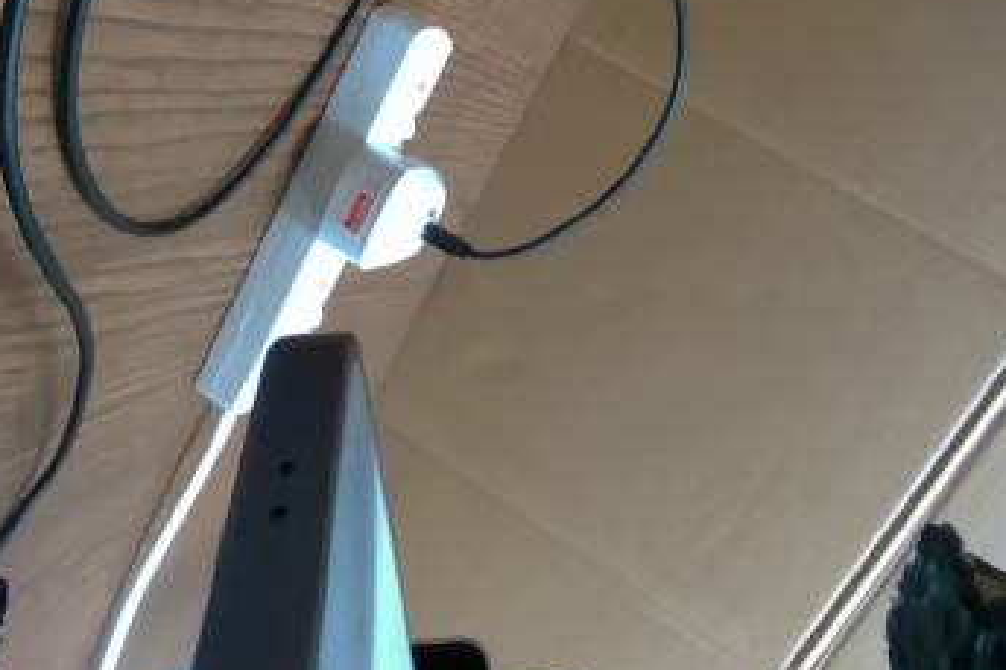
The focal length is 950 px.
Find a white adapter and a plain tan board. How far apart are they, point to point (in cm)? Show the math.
White adapter: pixel (361, 203), depth ≈ 40.6 cm
Plain tan board: pixel (946, 74), depth ≈ 70.5 cm
Gap in the image plane ≈ 42.0 cm
Depth gap = 70.5 − 40.6 = 29.9 cm
Total distance = √(gap in the image plane² + depth gap²) = √(42.0² + 29.9²) = 51.6 cm
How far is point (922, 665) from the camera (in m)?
0.094
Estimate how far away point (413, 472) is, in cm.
85.8
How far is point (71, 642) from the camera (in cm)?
49.3
